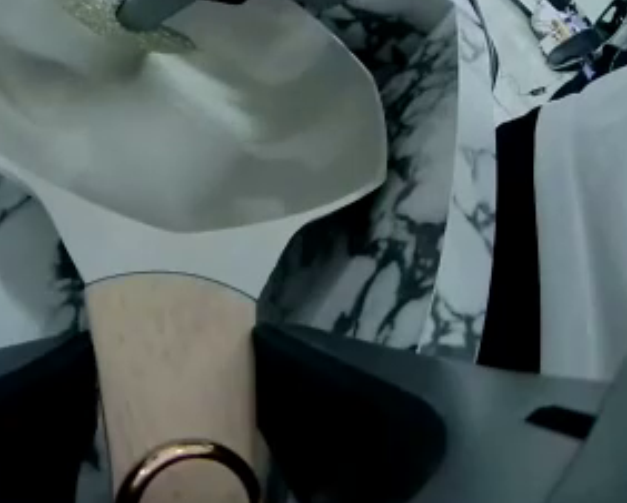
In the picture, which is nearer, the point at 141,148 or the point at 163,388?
the point at 163,388

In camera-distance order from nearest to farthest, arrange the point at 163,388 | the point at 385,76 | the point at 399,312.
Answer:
the point at 163,388
the point at 399,312
the point at 385,76

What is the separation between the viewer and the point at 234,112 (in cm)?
28.8

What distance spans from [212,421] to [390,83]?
301mm

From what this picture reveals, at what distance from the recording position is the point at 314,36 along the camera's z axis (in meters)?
0.269

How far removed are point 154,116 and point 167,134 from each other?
0.071 ft

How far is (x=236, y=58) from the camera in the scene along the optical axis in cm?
28.6

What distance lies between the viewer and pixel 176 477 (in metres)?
0.071

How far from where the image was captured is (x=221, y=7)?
261 mm

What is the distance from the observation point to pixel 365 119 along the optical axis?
0.239 meters

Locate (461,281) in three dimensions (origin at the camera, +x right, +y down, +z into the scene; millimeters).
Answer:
(54, 12, 132)

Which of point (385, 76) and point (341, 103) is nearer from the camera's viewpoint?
point (341, 103)

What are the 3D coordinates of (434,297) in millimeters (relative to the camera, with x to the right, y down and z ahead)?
(41, 16, 124)

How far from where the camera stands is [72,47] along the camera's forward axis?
197 mm

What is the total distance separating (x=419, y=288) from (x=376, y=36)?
0.256 meters

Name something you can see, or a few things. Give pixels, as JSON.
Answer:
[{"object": "handle", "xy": [165, 354]}]

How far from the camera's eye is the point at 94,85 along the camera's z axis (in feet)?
0.709

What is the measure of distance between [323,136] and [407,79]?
0.275 ft
